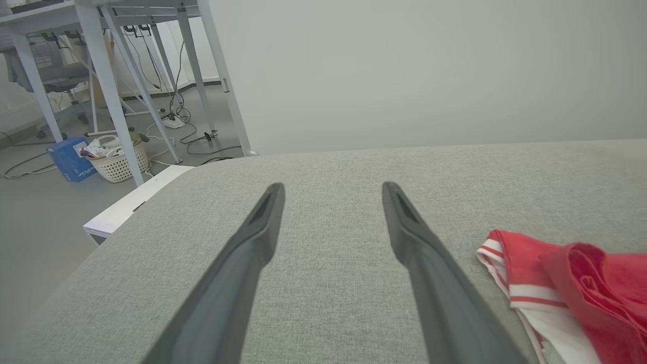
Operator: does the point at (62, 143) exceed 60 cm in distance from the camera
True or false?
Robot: True
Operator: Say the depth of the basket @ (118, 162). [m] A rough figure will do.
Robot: 1.18 m
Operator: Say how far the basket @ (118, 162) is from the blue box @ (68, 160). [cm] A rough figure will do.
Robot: 37 cm
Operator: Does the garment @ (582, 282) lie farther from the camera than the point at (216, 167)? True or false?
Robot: False
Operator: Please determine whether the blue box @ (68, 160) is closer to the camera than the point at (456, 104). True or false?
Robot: False
